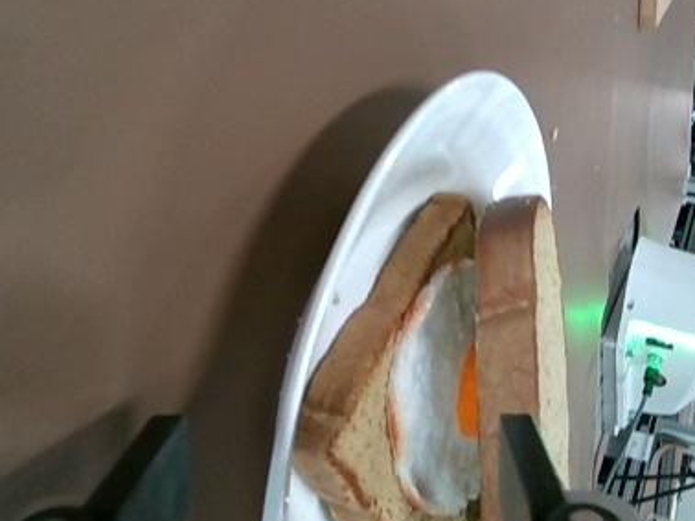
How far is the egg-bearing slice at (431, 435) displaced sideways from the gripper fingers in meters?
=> 0.025 metres to the right
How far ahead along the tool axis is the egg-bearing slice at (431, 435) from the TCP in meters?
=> 0.071 metres
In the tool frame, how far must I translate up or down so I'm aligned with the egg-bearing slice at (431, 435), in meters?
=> 0.032 metres down
